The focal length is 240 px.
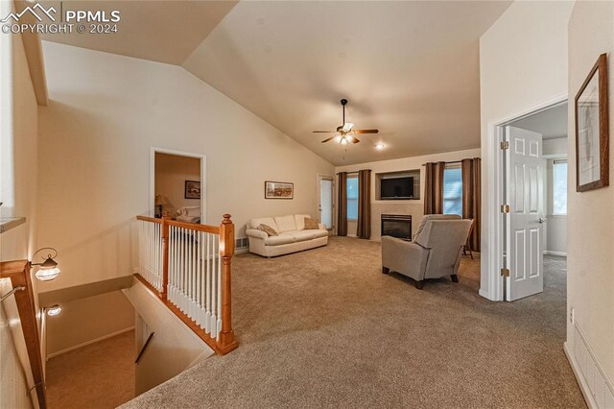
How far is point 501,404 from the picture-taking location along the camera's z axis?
1323mm

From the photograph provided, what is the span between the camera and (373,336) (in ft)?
6.52

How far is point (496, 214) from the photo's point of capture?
8.68 feet

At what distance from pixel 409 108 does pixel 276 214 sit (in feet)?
12.1

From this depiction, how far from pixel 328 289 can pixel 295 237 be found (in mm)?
2206

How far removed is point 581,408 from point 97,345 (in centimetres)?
643

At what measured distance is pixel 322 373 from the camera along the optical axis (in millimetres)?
1562

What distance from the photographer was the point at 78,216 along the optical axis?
3.28 metres

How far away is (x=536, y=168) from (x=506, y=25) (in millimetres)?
1667

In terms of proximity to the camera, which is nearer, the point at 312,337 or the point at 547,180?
the point at 312,337

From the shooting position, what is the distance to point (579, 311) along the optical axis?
1.54 meters

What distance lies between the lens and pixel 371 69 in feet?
11.5

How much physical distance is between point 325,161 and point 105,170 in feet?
17.5

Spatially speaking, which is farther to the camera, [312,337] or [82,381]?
[82,381]

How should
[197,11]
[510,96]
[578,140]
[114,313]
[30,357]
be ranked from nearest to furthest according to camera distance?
[30,357] < [578,140] < [510,96] < [197,11] < [114,313]

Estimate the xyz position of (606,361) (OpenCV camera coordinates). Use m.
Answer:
(1.47, 0.77, 1.17)

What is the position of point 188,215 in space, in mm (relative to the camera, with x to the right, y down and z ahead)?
(-3073, 286, 6203)

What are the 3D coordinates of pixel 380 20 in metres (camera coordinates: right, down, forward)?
(0.85, -2.14, 2.78)

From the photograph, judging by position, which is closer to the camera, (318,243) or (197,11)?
(197,11)

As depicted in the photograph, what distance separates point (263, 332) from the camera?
206cm

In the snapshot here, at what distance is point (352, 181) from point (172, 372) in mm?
6265

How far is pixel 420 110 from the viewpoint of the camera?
4.30 meters

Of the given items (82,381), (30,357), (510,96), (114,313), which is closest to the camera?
(30,357)
